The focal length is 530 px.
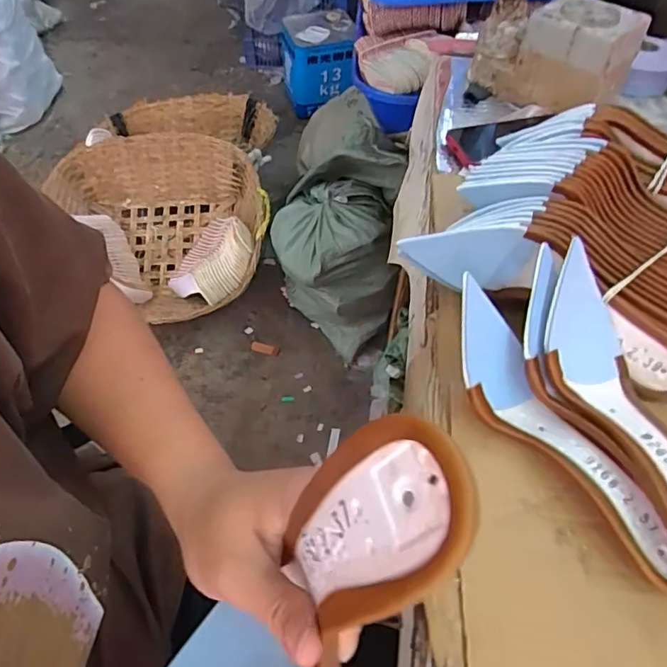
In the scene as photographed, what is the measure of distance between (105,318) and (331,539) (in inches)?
9.54

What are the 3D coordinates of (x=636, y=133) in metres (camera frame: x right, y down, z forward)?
(0.319, -0.216, 0.569)

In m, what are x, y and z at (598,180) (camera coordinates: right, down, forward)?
(0.246, -0.147, 0.504)

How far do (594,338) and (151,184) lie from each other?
1.43 meters

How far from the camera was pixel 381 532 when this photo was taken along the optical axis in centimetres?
16.3

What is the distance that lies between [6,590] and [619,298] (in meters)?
0.43

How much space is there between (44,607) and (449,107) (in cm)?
71.8

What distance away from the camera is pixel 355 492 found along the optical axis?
0.17 m

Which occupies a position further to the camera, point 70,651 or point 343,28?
point 343,28

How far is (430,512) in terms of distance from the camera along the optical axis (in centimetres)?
14.9

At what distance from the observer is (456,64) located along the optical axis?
0.80 meters

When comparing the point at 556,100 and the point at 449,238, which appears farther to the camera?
the point at 556,100

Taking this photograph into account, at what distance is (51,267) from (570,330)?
0.37 m

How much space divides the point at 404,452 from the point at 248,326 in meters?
1.29

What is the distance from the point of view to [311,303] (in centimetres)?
130.9

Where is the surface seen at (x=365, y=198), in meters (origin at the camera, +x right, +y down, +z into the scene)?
(0.067, -0.310, 1.176)

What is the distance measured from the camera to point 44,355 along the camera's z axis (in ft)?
0.98

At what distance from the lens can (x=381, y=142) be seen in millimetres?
1156

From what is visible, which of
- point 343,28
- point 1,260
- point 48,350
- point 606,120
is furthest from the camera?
point 343,28

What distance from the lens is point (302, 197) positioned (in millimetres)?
1269

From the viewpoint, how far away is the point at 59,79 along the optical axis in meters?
2.29

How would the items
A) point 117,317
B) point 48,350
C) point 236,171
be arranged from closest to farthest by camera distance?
point 48,350
point 117,317
point 236,171
